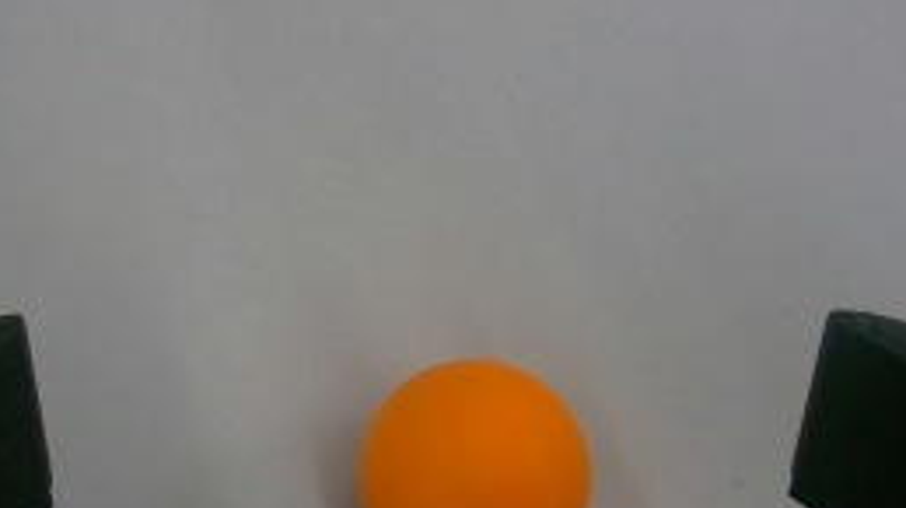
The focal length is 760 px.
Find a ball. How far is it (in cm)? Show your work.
Location: (477, 474)
Edges: (358, 474), (589, 474)
Size in pixels = 589 - 358 = 231 px
Actual size ~ 3.9 cm
Depth = focal length * actual size / size in pixels = 760 * 3.9 / 231 = 12.8 cm
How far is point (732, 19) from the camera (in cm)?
19.8
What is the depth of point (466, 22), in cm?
19.6
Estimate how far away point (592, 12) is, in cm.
19.8
